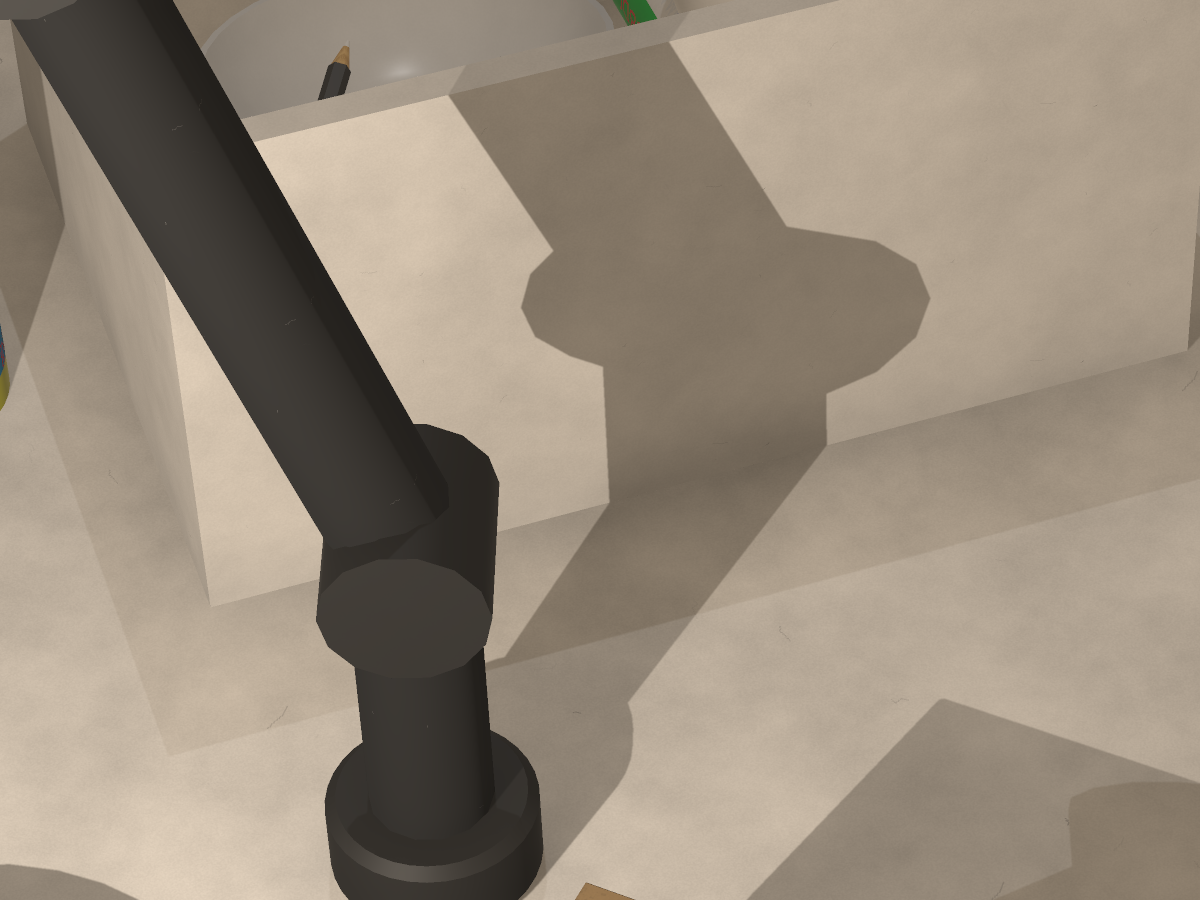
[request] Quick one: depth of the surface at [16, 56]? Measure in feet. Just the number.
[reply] 6.2
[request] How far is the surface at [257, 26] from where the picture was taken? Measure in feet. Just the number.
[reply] 6.1
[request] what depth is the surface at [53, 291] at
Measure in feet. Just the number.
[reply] 6.1
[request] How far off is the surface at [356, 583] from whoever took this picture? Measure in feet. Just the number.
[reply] 4.9
